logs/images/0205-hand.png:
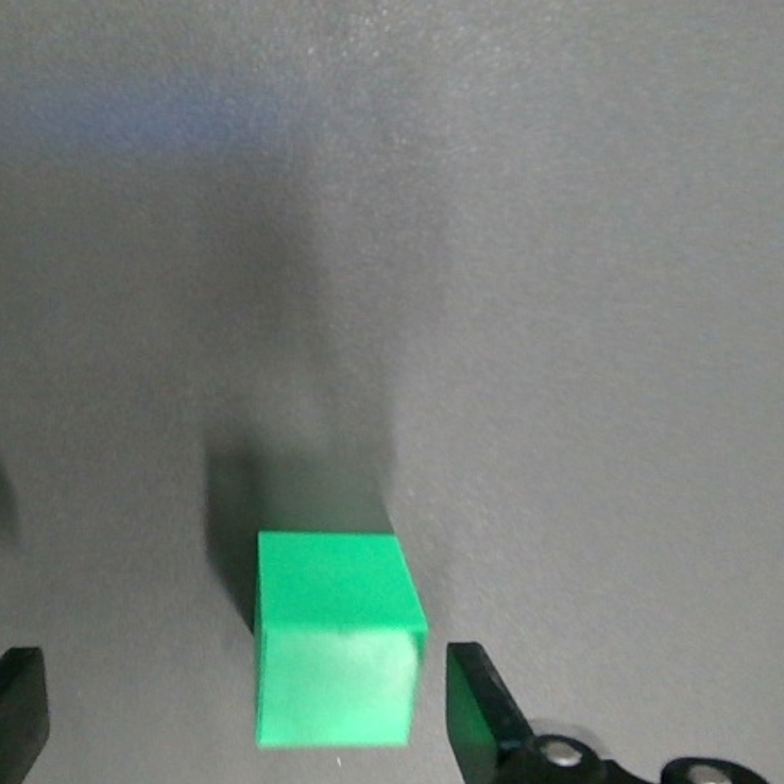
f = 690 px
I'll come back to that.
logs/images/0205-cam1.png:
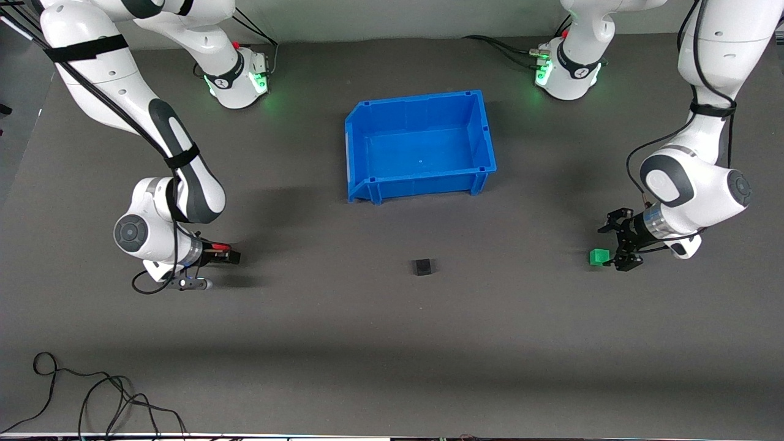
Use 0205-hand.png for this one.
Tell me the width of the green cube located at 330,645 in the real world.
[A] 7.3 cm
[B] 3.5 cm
[B] 3.5 cm
